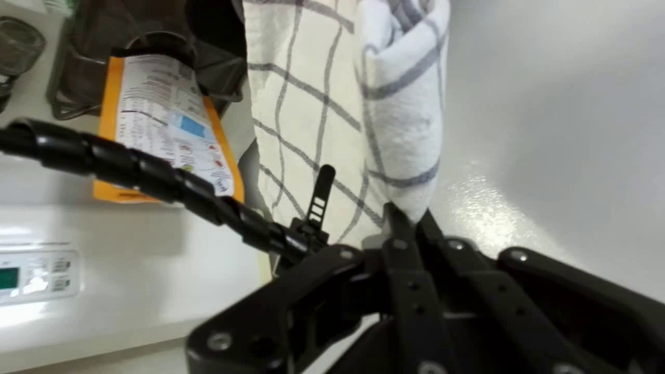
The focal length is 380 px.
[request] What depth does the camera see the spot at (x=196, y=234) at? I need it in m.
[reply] 0.572 m
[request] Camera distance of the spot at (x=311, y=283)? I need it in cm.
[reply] 10.5 cm
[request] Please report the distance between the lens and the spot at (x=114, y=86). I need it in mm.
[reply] 393 mm
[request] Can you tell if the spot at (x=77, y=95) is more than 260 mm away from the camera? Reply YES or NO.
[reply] YES
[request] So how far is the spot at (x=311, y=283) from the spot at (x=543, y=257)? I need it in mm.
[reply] 74 mm
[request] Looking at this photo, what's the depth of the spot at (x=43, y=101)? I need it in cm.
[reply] 46.7 cm
